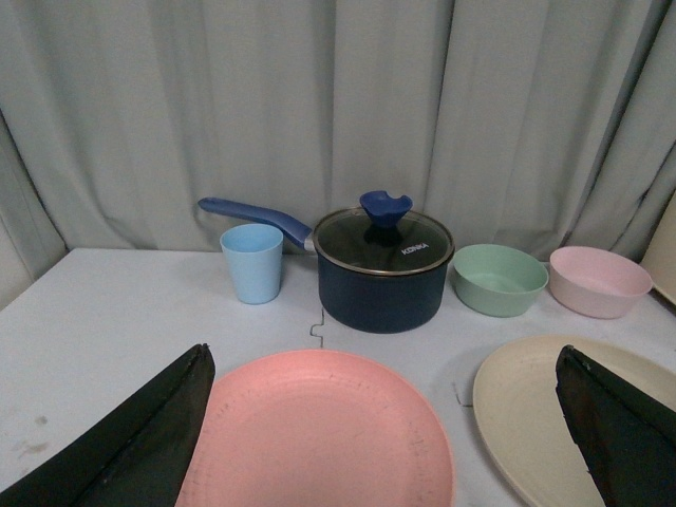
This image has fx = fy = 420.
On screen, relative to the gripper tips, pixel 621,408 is lower.
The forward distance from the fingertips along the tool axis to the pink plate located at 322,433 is 0.174 meters.
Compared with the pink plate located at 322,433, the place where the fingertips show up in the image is higher.
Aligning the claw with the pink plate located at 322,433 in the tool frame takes 0.022 meters to the left and 0.258 meters down.
